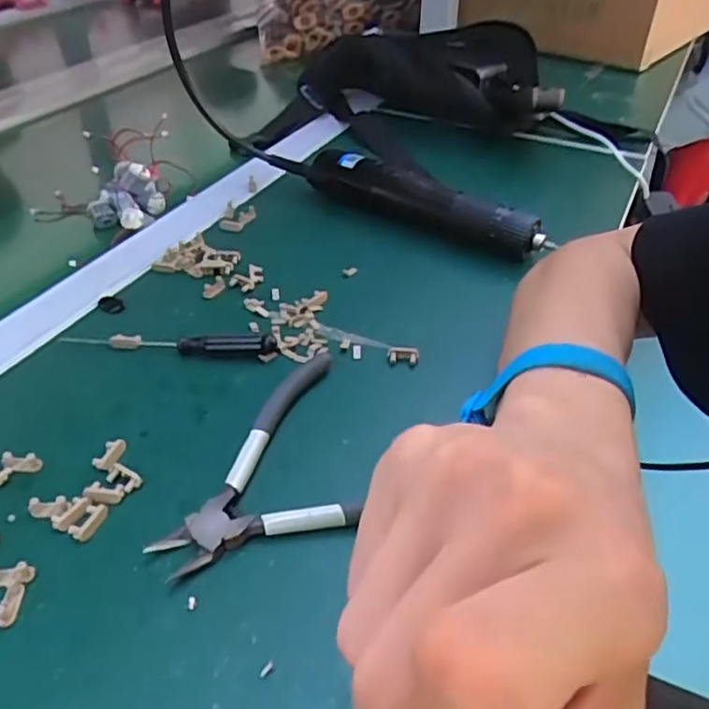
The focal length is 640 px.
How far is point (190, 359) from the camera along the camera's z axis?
1.270ft

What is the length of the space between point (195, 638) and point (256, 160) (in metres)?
0.417

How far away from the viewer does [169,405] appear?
1.187ft

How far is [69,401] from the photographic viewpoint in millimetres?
362

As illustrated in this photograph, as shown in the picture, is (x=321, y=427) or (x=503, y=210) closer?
(x=321, y=427)

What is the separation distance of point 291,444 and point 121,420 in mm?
97

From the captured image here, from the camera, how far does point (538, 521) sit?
12.5cm

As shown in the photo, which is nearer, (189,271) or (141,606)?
(141,606)

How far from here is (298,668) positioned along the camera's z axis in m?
0.253

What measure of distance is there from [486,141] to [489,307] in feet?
0.949

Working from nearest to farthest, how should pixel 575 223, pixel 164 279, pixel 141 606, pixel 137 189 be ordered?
pixel 141 606 < pixel 164 279 < pixel 137 189 < pixel 575 223

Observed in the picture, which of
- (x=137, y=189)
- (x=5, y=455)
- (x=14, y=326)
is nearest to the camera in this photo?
(x=5, y=455)

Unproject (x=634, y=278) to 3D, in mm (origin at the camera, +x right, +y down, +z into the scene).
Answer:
(143, -39, 326)

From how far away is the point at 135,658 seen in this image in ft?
0.841

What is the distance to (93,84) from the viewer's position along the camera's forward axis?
3.295 ft

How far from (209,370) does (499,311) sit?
209 millimetres

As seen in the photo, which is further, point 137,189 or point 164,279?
point 137,189

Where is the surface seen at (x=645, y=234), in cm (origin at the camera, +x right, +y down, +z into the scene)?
(15.4, -6.3, 33.6)

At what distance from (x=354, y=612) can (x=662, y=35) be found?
2.933 ft

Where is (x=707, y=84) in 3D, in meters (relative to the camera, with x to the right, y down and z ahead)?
(0.684, -0.523, 1.235)

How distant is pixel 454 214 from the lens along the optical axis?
482mm

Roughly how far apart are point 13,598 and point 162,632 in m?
0.067

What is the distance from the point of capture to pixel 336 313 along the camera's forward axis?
1.433ft
